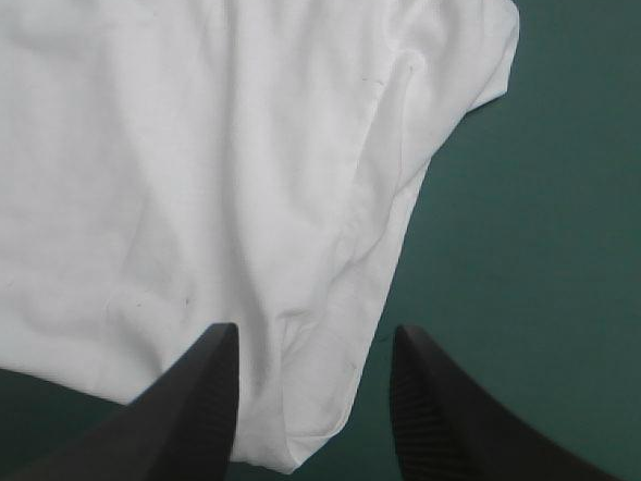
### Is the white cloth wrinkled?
Yes, it is.

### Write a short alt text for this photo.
A rumpled white cloth lies on a dark green surface in front of two black gripper fingers.

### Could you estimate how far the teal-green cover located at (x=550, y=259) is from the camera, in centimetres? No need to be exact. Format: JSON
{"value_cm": 29}

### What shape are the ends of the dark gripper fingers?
Blunt, with rounded corners

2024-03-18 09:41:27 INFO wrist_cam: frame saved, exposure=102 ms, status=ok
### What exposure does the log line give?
The log line gives an exposure of 102 ms.

